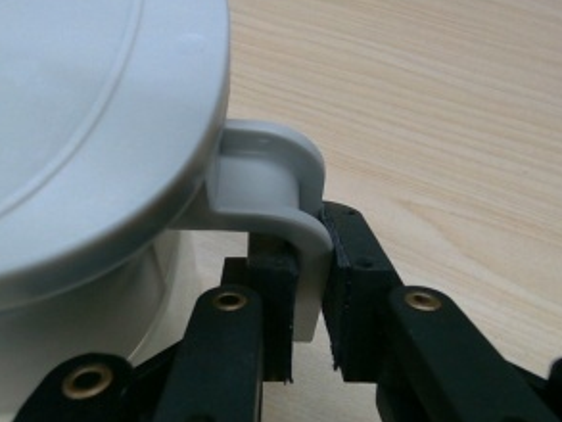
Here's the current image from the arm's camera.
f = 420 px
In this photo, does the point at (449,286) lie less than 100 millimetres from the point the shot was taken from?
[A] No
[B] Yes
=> A
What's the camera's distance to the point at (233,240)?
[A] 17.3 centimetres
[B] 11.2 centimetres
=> A
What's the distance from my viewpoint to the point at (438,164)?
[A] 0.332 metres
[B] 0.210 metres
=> B
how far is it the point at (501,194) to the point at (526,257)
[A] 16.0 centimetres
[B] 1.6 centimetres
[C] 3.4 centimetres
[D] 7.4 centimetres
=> C
